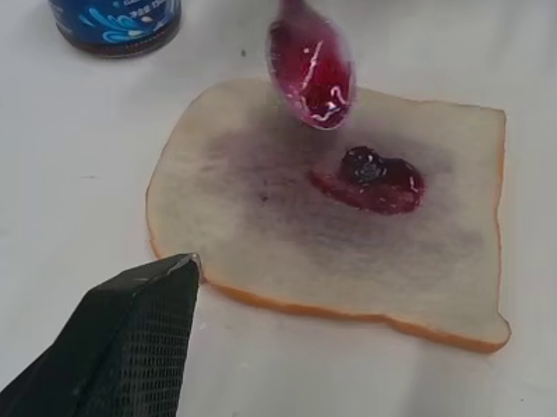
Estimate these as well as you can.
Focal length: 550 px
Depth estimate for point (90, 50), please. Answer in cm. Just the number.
27.1
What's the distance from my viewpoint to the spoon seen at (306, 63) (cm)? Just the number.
18.3
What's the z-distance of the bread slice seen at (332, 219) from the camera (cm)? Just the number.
20.1
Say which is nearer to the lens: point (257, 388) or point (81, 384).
point (81, 384)
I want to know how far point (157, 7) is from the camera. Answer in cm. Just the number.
26.0
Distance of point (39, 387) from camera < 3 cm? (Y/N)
N
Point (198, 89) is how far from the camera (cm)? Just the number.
26.0
